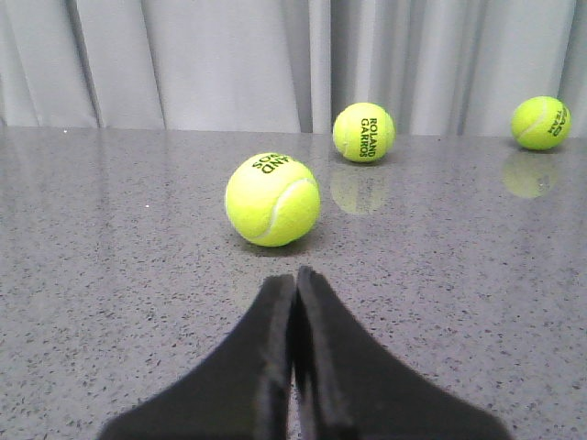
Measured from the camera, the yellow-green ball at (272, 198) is 29.9 centimetres away.
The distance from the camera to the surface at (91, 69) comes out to 64.2 centimetres.
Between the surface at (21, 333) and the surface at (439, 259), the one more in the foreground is the surface at (21, 333).
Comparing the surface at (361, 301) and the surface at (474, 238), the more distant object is the surface at (474, 238).
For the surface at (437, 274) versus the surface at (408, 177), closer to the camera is the surface at (437, 274).
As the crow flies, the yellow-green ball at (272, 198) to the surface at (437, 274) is 12.0 centimetres.
